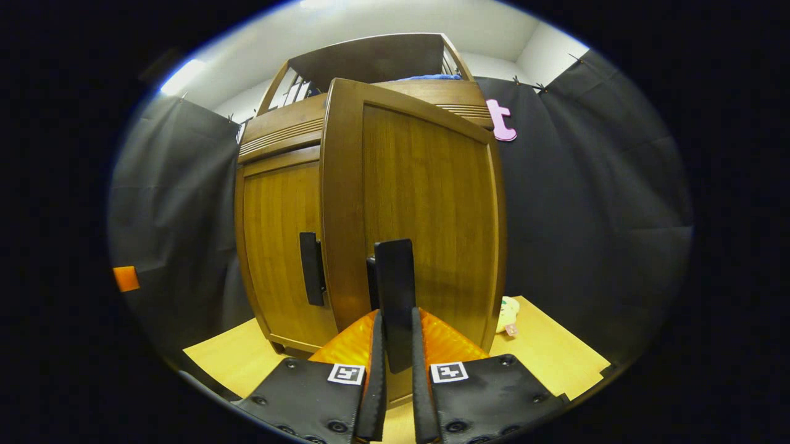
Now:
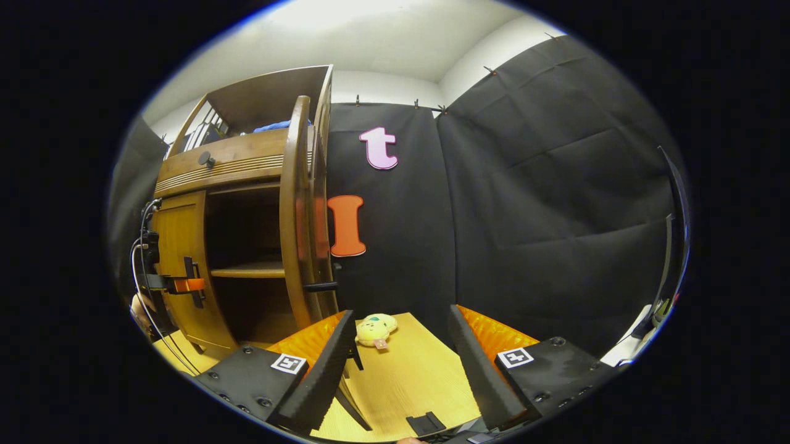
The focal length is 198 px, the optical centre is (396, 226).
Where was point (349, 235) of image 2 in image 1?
hidden
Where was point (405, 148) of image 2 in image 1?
[521, 122]
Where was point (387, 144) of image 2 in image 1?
[503, 116]
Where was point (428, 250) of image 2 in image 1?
[550, 230]
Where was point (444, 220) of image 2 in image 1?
[564, 200]
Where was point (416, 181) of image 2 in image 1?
[537, 157]
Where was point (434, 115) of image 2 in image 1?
[536, 92]
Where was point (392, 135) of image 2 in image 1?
[506, 108]
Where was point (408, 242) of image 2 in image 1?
[534, 220]
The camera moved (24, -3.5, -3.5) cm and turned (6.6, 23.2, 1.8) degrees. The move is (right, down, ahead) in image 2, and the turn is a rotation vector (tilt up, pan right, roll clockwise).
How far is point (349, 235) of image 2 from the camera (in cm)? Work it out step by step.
Match in image 1: hidden, so can't triangulate
Estimated depth: about 99.8 cm
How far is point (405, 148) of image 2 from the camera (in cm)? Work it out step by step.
Match in image 1: (521, 122)
Lens distortion: too large to triangulate
Estimated depth: about 110.7 cm
